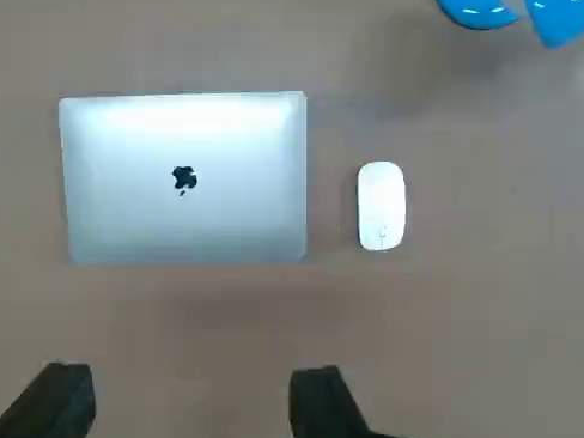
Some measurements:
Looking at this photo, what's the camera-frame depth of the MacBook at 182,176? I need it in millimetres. 583 mm.
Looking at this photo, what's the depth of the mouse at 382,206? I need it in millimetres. 579 mm.
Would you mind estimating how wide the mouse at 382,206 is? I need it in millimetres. 62 mm.
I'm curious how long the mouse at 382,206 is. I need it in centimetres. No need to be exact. 11 cm.
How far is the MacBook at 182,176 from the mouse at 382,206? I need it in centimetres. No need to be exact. 25 cm.
